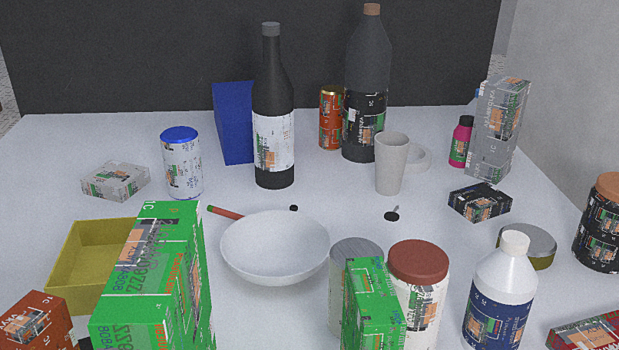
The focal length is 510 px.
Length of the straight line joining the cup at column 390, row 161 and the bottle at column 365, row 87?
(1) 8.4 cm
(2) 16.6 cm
2
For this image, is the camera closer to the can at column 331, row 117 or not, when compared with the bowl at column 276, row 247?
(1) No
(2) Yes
1
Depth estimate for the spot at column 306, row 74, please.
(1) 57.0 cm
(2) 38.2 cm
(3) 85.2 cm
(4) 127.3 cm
4
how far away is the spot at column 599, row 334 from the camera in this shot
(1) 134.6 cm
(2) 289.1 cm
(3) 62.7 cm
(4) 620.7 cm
3
